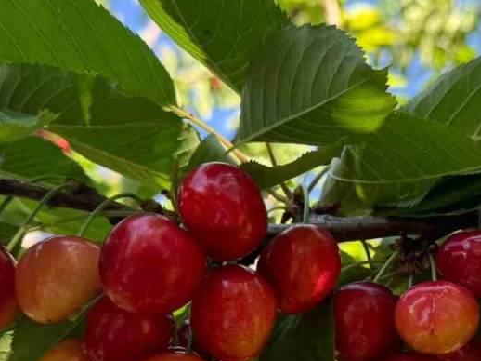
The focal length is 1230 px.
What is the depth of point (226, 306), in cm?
24.7
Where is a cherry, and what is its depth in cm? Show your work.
Position in the image: (150, 264)
Edge pixels: (99, 255), (203, 274)
Apparent size = sqrt((203 - 99)^2 + (274 - 255)^2) = 106 px
True size: about 2.1 cm
Depth = focal length * true size / apparent size = 1230 * 2.1 / 106 = 24.4 cm
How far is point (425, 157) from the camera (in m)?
0.28
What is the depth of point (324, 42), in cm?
26.8
